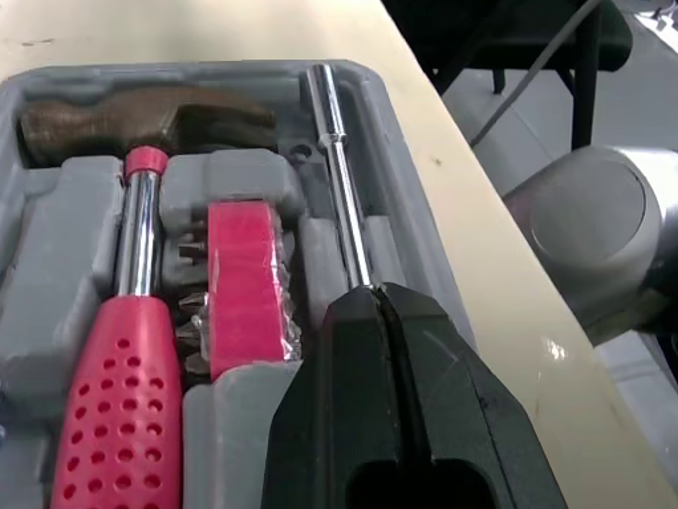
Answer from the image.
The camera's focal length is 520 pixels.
The pink bit holder @ (x=243, y=279) is at a depth of 0.116 metres.
The segment joining the spot at pixel (x=475, y=411) and the pink bit holder @ (x=243, y=279) has a length of 0.066 metres.
Looking through the camera, the spot at pixel (x=475, y=411) is about 0.063 metres away.
The distance between the camera and the spot at pixel (x=676, y=282) comes out to 0.243 metres.
The distance from the camera to the spot at pixel (x=309, y=126) is 0.162 metres.
The z-distance from the camera to the spot at pixel (x=15, y=232) is 0.130 metres.
The distance between the camera and the spot at pixel (x=235, y=286) comes out to 0.115 metres.
Weighing the spot at pixel (x=133, y=414) against the spot at pixel (x=342, y=74) for camera distance, the nearer is the spot at pixel (x=133, y=414).
